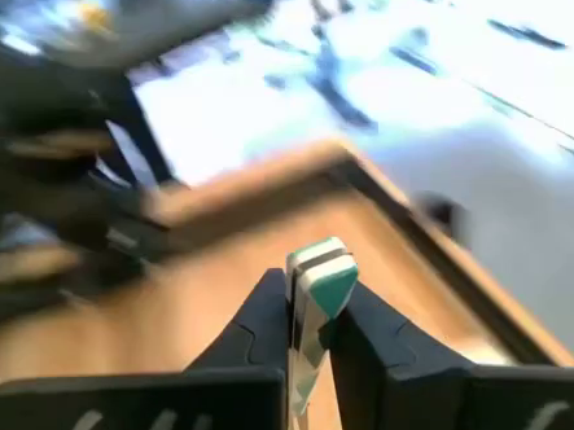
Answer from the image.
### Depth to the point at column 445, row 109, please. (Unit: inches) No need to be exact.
Approximately 92 inches.

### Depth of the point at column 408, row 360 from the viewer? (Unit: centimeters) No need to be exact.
Its depth is about 6 centimeters.

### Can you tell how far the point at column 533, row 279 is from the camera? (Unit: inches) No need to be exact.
57 inches from the camera.

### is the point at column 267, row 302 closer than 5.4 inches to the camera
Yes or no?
Yes.

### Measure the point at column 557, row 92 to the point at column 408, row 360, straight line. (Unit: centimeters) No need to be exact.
About 269 centimeters apart.

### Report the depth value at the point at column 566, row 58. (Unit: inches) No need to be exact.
It's about 98 inches away.

